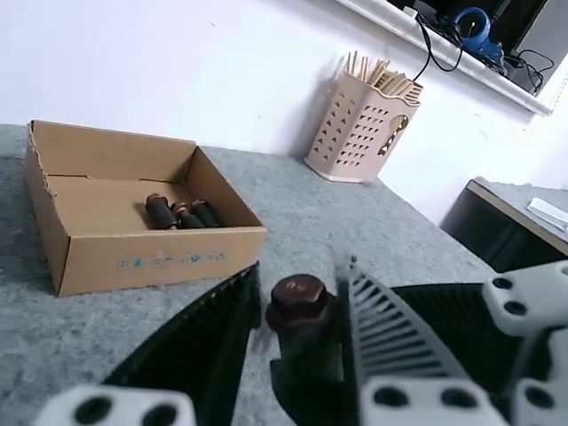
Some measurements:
The distance between the lens and the spot at (170,125) is 495 mm.
The distance between the lens and the spot at (379,266) is 461 mm.
The distance between the lens and the spot at (545,113) is 1003 mm.
The distance between the lens and the spot at (398,280) is 451 mm.
The distance between the lens and the spot at (206,218) is 367 mm.
